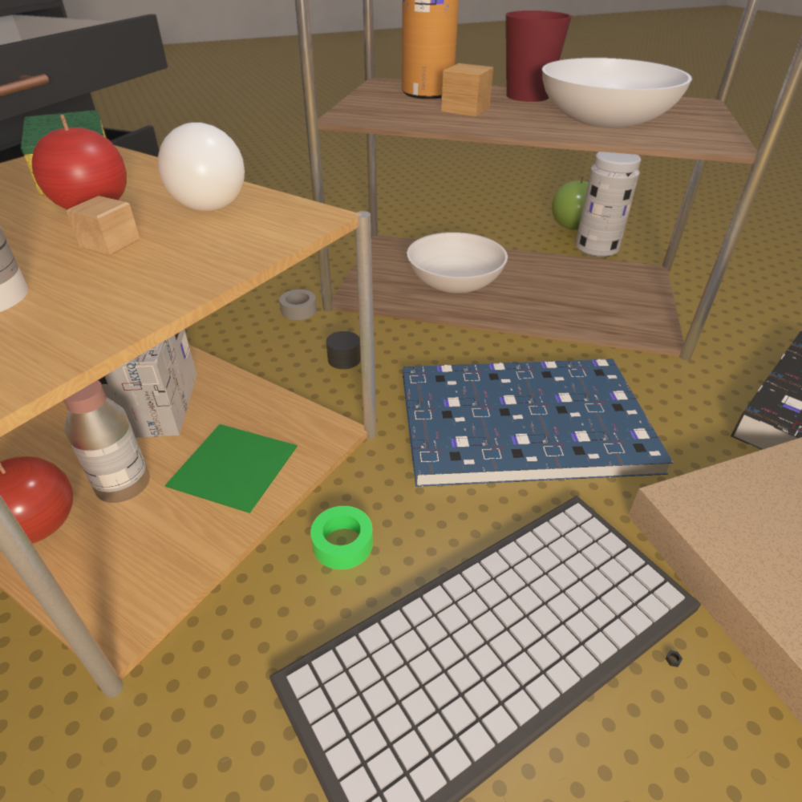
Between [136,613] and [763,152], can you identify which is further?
[763,152]

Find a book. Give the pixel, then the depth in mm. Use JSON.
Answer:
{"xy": [527, 423], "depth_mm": 603}

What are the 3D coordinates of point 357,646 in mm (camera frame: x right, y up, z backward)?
(-31, -175, -421)

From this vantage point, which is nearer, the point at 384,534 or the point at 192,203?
the point at 192,203

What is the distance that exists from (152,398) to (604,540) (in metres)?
0.431

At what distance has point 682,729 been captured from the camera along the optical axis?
0.396 meters

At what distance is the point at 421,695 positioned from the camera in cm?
39.5

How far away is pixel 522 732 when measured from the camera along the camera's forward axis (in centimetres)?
38.1

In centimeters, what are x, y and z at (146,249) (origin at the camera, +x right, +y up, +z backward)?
(-17.9, 10.7, -41.3)

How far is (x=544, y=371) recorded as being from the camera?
2.199ft

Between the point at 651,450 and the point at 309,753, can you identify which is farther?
the point at 651,450

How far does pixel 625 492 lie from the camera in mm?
555

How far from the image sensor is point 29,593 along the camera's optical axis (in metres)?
0.461

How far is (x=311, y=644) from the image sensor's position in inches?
17.30

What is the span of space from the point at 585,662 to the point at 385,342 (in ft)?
1.453

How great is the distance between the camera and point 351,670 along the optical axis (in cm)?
40.7

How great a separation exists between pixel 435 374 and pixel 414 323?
0.443 ft

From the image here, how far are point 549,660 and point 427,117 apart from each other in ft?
1.878
